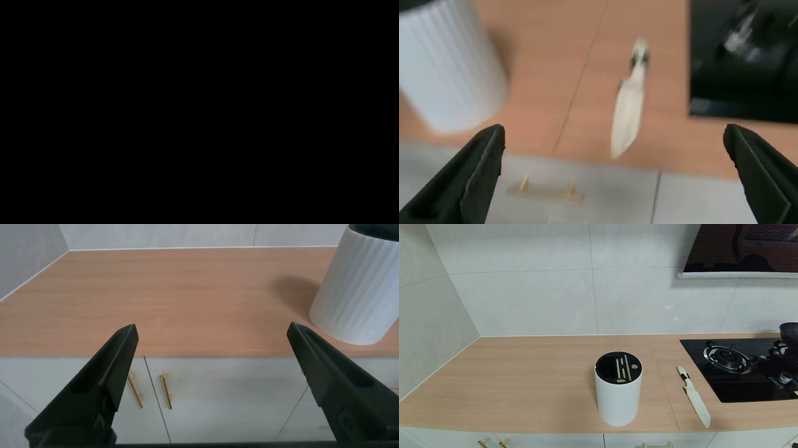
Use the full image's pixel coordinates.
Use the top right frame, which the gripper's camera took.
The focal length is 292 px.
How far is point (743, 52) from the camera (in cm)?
57.5
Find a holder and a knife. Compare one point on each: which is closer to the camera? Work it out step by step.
Holder: pixel (431, 51), depth ≈ 38.0 cm
Knife: pixel (629, 99), depth ≈ 50.2 cm
Comparison: 38.0 < 50.2
Closer: holder
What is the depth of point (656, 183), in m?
0.52
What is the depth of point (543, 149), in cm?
46.9
